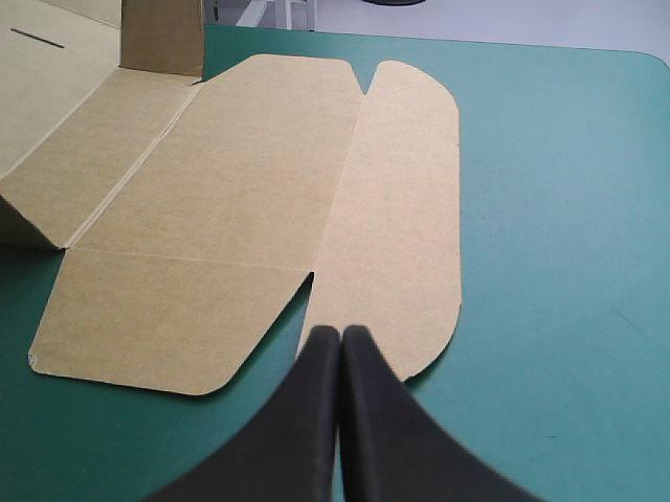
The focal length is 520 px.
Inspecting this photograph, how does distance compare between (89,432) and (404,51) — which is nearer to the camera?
(89,432)

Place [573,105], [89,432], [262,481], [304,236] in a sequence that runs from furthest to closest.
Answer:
[573,105] → [304,236] → [89,432] → [262,481]

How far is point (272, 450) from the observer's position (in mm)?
71

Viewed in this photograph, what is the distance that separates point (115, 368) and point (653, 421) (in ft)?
0.854

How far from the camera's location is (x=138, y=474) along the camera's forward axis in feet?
0.729

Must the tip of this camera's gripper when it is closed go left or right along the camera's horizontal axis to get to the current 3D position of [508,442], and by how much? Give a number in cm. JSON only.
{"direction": "right", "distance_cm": 7.8}

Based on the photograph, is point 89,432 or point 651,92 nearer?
point 89,432

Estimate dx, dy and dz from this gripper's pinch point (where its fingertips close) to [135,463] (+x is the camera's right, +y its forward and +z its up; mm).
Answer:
(-87, 103, -70)

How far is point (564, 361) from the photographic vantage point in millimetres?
271

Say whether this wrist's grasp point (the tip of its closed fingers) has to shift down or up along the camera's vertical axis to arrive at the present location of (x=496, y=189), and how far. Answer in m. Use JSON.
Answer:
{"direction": "up", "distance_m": 0.060}

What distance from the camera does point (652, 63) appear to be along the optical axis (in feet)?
1.829

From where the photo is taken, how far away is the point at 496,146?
43.2 centimetres

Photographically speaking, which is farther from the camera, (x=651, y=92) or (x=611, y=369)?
(x=651, y=92)

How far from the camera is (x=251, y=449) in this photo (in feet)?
0.233

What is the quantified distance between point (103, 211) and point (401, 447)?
0.319 meters

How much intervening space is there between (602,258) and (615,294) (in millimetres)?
31

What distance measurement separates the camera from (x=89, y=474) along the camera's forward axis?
221 mm

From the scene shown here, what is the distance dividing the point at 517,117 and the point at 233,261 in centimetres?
29.9

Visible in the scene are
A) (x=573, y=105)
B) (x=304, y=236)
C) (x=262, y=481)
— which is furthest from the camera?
(x=573, y=105)

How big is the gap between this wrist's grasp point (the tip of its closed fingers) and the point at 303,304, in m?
0.171

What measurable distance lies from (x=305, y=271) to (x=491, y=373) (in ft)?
0.383

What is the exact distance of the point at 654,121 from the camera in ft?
1.536

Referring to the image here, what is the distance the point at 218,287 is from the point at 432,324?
12.3cm

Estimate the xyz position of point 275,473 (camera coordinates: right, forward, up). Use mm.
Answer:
(-7, 65, -31)

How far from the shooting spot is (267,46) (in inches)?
21.42

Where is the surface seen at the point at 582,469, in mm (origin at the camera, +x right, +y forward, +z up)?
(109, 228, -106)

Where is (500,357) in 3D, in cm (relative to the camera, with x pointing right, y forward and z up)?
(8.7, 27.1, -6.8)
